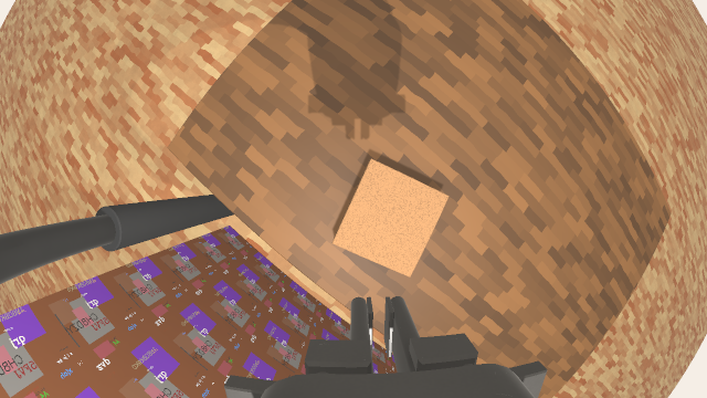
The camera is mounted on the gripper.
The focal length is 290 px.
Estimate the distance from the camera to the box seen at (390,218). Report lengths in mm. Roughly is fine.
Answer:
The camera is 403 mm from the box seen at (390,218).
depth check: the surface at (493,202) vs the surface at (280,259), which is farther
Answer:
The surface at (280,259) sits farther back.
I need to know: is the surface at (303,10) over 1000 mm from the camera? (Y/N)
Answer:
N.
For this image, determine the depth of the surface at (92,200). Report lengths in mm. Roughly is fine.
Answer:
Its depth is about 1263 mm.
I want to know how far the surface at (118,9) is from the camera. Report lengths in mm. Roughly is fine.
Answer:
The camera is 1190 mm from the surface at (118,9).
